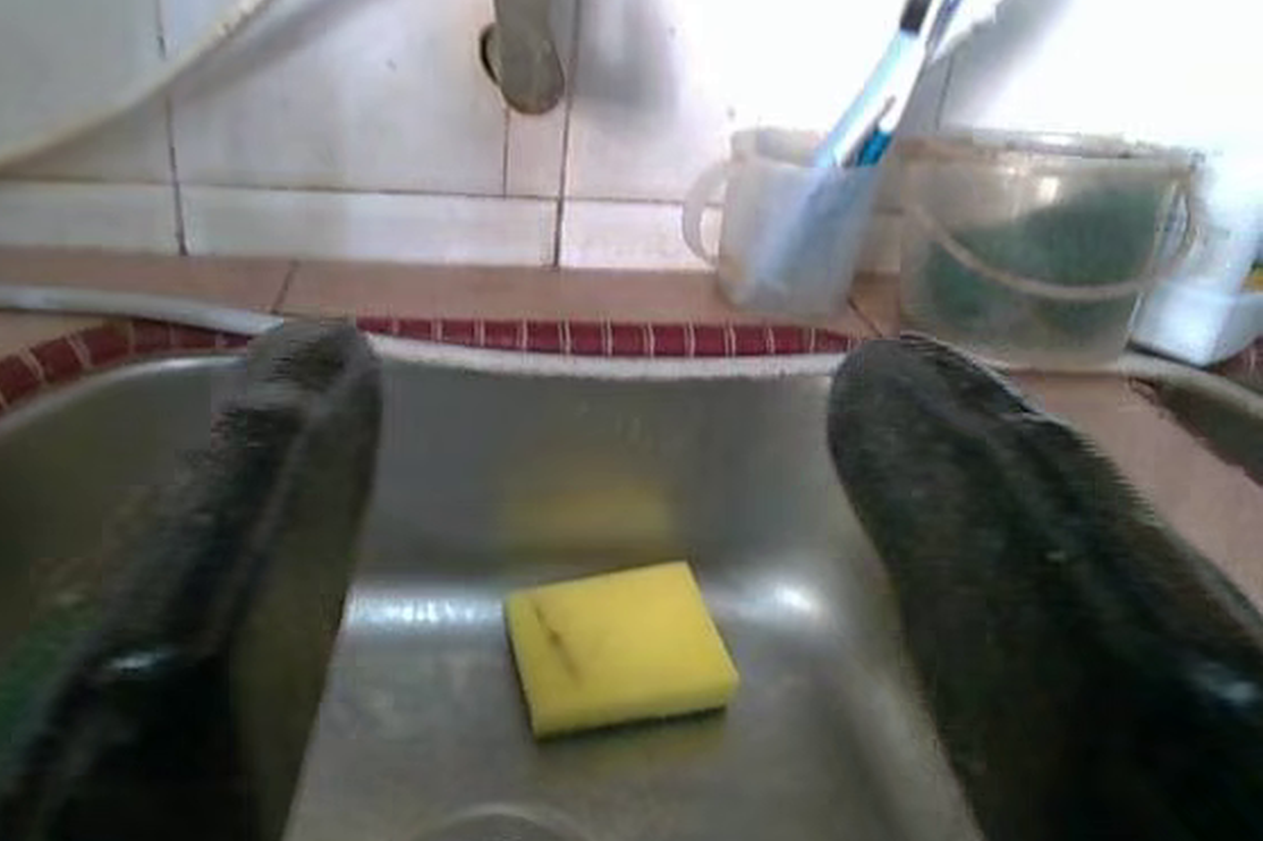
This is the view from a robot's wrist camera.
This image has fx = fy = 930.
the sponge_width ... 6.8 cm
sensor-to-sponge distance ... 41.6 cm
the sponge size along longest axis ... 9.6 cm
